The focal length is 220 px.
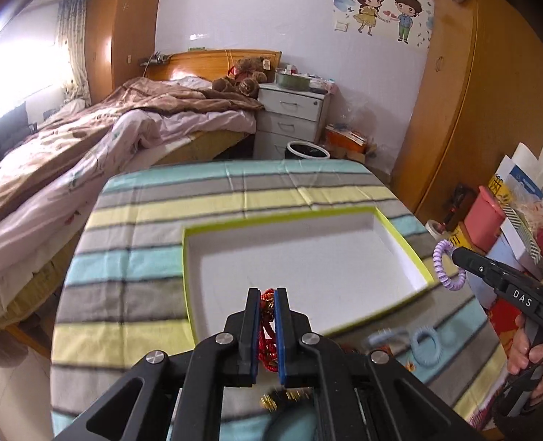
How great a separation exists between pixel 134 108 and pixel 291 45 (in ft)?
4.392

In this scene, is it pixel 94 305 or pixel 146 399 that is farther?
pixel 94 305

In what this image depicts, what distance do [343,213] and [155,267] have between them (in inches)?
10.37

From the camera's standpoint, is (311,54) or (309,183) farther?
(311,54)

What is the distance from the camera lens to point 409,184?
1.083 m

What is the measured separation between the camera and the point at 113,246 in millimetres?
242

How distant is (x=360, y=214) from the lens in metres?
0.327

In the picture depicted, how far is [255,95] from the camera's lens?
4.049 ft

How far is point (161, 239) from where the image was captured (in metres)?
0.269

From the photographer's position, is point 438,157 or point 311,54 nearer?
point 438,157

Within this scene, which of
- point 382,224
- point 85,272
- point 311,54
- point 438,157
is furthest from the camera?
point 311,54

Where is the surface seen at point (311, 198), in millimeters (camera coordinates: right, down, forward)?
(69, -38, 380)

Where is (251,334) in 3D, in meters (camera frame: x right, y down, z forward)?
(-0.008, 0.044, 0.079)

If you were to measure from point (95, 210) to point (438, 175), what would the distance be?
3.860 feet

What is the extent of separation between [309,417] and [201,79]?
2.018 meters

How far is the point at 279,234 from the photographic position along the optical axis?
296 millimetres

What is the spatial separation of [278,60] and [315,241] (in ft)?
5.397

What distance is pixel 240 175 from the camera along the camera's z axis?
0.411 meters

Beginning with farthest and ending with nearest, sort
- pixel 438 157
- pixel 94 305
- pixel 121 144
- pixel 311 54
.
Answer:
pixel 311 54 → pixel 438 157 → pixel 121 144 → pixel 94 305

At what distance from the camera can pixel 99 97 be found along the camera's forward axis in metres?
1.608

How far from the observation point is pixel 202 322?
0.191 metres

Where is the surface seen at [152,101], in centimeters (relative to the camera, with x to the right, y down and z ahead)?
(-64.9, -66.8, 98.3)

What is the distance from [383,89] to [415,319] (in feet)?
5.492
